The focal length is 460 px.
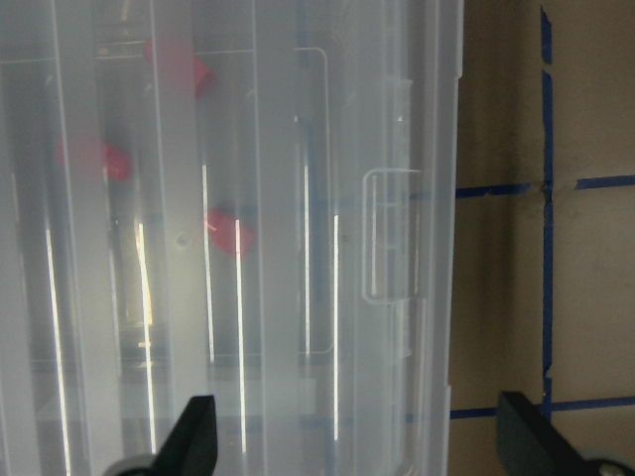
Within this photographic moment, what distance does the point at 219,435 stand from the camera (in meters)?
0.335

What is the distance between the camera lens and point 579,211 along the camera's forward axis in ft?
1.540

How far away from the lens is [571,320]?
486 millimetres

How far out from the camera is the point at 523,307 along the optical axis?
0.484 meters

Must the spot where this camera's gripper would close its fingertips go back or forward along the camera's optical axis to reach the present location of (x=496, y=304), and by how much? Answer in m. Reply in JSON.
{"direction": "forward", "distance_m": 0.324}

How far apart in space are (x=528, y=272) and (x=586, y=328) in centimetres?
9.1

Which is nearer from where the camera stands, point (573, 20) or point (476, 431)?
point (573, 20)

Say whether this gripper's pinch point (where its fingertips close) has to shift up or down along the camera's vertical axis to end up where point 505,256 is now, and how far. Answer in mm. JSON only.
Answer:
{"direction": "up", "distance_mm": 38}

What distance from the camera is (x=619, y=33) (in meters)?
0.444

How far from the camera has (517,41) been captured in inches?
17.55

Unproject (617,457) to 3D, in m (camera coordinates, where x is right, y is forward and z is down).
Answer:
(0.328, 0.507, 0.249)

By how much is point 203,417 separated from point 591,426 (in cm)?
52.2

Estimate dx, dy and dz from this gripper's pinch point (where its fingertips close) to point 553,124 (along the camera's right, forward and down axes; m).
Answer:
(0.218, 0.297, -0.171)

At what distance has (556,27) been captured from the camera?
1.456 feet

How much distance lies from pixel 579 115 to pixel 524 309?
20.5 centimetres

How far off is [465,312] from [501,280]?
0.050m

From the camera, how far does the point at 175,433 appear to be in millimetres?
121

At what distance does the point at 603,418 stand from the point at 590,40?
400mm

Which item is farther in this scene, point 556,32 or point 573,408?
point 573,408

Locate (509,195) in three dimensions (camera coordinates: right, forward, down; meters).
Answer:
(0.190, 0.468, -0.040)

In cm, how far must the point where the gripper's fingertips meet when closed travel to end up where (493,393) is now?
39.7

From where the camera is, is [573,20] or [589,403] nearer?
[573,20]

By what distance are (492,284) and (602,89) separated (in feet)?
0.726

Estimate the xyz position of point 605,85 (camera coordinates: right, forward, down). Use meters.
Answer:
(0.279, 0.451, -0.148)

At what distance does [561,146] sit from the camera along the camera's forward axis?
46.0cm
